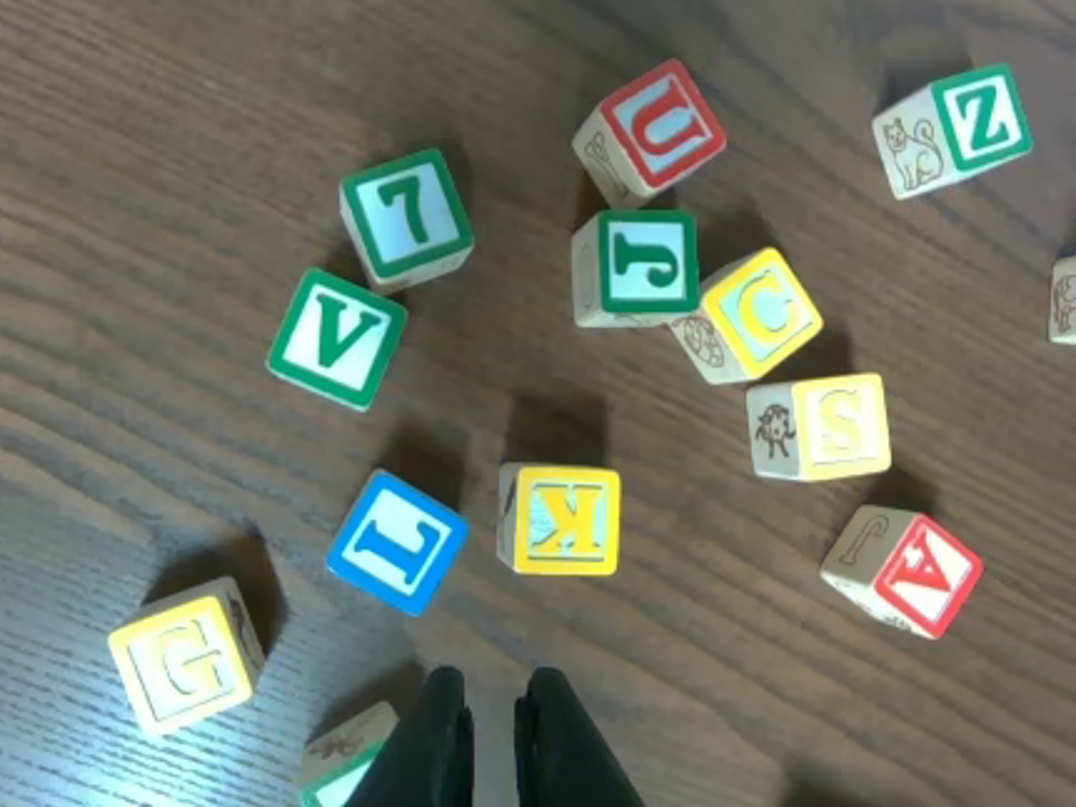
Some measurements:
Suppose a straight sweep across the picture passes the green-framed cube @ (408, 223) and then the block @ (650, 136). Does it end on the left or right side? right
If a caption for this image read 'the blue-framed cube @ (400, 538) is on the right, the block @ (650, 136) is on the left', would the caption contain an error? yes
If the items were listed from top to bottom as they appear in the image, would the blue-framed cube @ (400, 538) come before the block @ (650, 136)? no
